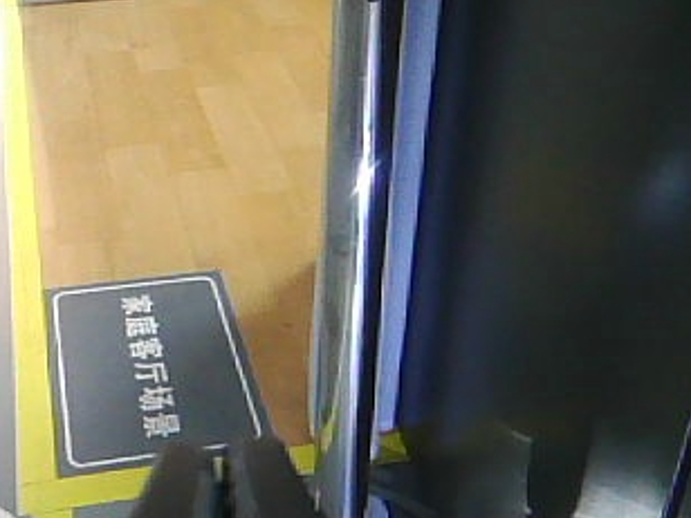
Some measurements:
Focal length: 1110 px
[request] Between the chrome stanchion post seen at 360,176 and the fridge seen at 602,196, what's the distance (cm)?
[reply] 21.1
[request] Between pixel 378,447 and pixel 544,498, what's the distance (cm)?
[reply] 44.3
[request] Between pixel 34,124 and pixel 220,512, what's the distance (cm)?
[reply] 236.7
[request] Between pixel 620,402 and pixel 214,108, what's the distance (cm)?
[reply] 164.7
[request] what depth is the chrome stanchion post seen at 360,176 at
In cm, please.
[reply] 101.0
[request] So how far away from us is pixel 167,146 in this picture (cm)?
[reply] 229.1
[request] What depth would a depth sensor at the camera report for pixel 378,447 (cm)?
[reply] 152.9
